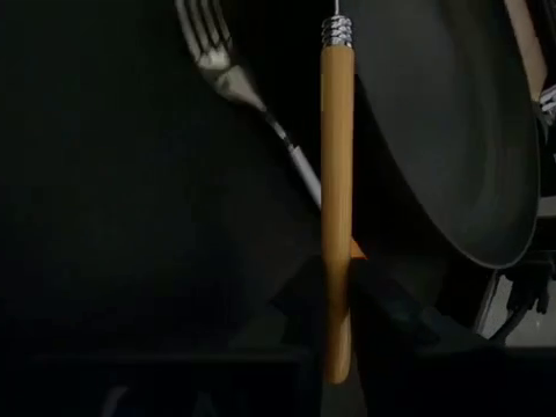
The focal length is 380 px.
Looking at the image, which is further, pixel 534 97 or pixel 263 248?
pixel 534 97

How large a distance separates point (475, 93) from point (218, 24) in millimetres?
251

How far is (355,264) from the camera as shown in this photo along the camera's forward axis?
0.317ft

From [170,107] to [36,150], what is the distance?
42 mm

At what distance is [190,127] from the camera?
0.129 metres

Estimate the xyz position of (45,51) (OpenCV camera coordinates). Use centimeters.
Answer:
(-6.2, -4.2, 10.4)

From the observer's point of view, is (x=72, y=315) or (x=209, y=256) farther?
(x=209, y=256)

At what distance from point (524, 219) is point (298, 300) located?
259 millimetres

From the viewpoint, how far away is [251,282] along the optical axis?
0.449ft

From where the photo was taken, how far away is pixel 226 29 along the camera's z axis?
14.3cm

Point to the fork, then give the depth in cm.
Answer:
(204, 34), 13.6 cm

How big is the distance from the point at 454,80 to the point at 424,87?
55mm

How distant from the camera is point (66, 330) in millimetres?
98

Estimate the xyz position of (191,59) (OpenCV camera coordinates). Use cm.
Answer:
(-3.0, -5.2, 13.3)

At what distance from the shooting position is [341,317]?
10.1cm

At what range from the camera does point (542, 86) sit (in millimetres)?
538

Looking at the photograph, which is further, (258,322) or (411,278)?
(411,278)

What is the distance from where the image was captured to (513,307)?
26.6 cm
